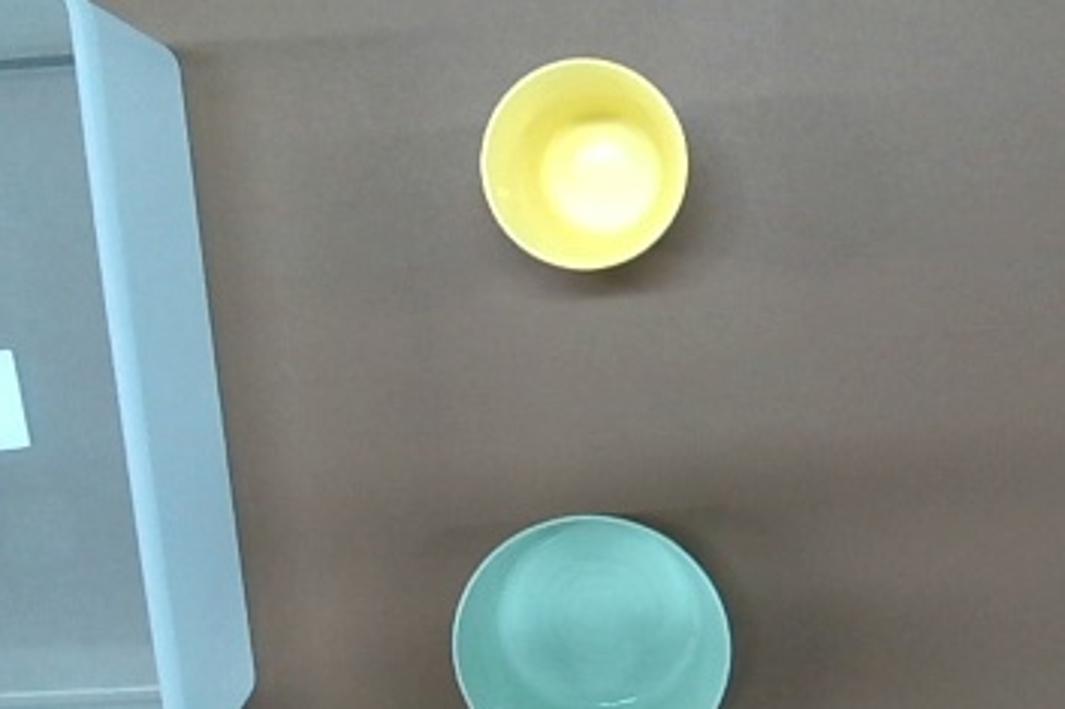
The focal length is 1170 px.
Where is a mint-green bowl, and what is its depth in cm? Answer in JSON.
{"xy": [592, 632], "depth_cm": 55.0}
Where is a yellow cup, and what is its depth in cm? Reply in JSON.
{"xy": [586, 158], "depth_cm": 51.2}
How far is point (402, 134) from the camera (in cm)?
51.4
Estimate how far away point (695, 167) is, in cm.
51.2
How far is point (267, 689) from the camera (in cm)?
56.0
